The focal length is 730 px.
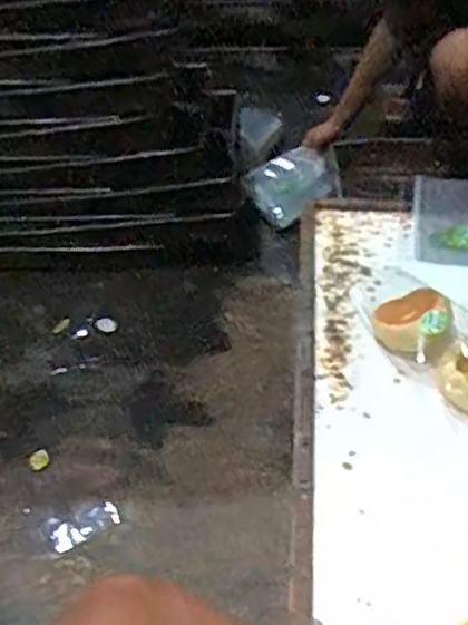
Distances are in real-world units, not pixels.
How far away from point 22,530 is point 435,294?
64.2 centimetres

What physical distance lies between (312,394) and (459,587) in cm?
26.1

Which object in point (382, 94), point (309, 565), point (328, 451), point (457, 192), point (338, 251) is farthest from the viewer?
point (382, 94)

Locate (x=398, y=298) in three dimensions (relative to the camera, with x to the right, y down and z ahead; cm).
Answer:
(21.2, -1.8, 94.1)

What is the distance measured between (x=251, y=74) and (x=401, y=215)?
2.169ft

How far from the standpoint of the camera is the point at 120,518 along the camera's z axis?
3.402 ft

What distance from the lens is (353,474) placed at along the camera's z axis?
0.76 m

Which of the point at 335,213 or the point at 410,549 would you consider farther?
the point at 335,213

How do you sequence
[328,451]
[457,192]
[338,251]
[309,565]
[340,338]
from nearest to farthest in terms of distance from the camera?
[309,565], [328,451], [340,338], [338,251], [457,192]

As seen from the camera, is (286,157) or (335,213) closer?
(335,213)

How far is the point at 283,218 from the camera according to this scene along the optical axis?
1.56 m

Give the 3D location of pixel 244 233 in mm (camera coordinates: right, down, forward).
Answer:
(23, -168, 1560)

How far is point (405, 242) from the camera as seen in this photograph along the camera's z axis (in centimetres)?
102.9

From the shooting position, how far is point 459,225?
106.9 cm

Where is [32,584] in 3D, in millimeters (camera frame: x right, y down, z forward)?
(-277, 374, 984)

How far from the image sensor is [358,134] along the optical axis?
4.891 feet

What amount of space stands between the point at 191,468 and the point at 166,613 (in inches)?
20.89

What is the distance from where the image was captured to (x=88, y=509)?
1.03 m

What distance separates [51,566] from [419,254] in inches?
26.59

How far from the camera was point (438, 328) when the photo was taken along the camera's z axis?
2.743ft

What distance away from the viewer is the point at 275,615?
0.64 metres

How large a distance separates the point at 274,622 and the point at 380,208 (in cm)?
65.2

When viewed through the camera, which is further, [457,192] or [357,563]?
[457,192]
